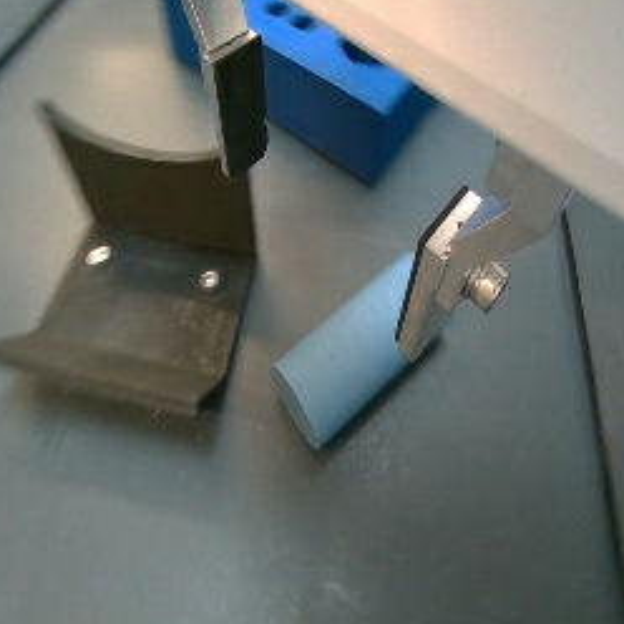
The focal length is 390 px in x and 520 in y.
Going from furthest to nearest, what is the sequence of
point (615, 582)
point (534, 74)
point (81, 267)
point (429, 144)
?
point (429, 144) → point (81, 267) → point (615, 582) → point (534, 74)

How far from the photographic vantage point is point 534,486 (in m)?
0.205

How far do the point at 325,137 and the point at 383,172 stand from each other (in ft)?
0.160

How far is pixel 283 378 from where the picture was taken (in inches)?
7.98

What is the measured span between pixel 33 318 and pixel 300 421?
0.584 ft

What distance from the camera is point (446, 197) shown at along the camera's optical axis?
0.968ft

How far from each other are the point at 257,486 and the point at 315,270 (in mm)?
112

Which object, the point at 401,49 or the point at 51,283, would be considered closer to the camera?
the point at 401,49

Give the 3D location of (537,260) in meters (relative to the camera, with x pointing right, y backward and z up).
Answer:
(0.154, -0.271, 0.027)

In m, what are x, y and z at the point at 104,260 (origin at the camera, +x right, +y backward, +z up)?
(-0.133, -0.247, 0.025)

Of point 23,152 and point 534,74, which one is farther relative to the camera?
point 23,152

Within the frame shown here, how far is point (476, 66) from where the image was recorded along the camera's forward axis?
0.220ft

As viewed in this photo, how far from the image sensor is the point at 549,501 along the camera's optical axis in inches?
7.94

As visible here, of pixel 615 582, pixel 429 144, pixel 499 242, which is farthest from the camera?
pixel 429 144

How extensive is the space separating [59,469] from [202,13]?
0.182 metres

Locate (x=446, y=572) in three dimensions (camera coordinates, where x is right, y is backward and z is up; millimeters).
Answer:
(64, -187, -93)

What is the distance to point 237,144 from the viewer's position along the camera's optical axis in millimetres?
162

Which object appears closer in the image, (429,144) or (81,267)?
(81,267)

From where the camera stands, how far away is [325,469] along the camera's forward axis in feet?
0.676

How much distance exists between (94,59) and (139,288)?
0.766 feet

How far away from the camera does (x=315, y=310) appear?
9.80 inches

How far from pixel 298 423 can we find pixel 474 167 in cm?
21.3

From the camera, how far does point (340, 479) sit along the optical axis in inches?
8.04
